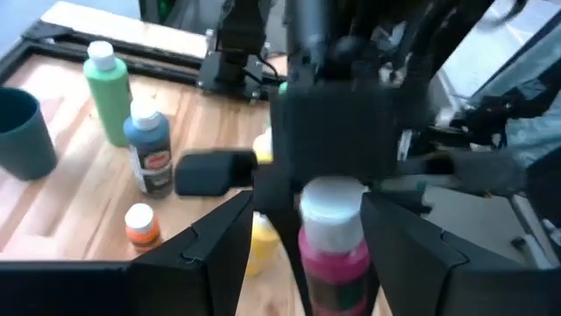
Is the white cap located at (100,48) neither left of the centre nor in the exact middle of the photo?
No
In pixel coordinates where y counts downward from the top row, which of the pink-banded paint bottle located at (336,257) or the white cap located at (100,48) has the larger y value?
The pink-banded paint bottle
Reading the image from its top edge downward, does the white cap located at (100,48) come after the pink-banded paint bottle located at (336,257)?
No
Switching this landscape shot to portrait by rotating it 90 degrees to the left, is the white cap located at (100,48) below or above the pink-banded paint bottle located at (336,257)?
Below
